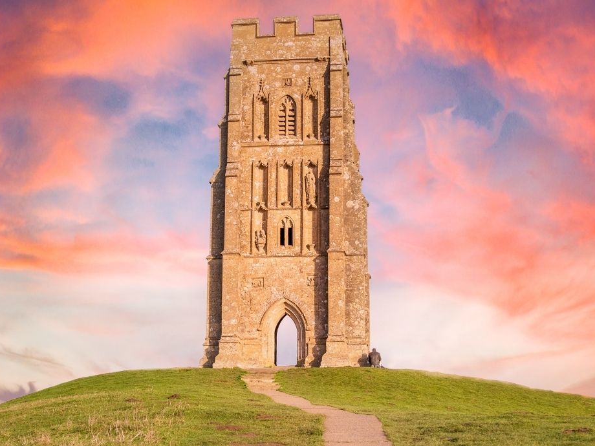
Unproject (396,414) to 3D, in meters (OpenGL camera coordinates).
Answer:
(3.40, -6.56, -28.02)

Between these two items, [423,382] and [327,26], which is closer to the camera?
[423,382]

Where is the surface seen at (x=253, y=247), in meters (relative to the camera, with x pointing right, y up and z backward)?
(-2.56, -1.46, -47.89)

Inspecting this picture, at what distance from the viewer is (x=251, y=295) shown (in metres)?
47.2

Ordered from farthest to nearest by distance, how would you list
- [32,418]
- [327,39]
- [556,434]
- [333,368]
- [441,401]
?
[327,39] → [333,368] → [441,401] → [32,418] → [556,434]

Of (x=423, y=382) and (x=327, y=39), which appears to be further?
(x=327, y=39)

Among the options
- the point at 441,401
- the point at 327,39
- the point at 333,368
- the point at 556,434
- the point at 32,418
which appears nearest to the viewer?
the point at 556,434

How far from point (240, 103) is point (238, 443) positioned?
31.2 m

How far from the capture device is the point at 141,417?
985 inches

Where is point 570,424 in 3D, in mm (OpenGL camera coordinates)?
(7982, -5899, -24008)

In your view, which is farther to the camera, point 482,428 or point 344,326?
point 344,326

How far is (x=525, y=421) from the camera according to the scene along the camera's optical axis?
80.9ft

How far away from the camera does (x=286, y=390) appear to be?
36.8 meters

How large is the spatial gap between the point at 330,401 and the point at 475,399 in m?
7.60

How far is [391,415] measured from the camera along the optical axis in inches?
1078

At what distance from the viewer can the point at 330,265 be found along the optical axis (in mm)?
46425

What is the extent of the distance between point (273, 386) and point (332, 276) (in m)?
9.89

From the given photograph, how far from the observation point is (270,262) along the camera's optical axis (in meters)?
47.6

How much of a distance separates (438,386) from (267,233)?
14290 millimetres

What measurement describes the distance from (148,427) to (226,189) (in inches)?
1027

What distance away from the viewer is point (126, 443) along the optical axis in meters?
20.7

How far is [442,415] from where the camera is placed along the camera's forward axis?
2806 cm

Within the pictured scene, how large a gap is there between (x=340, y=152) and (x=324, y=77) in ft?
16.9
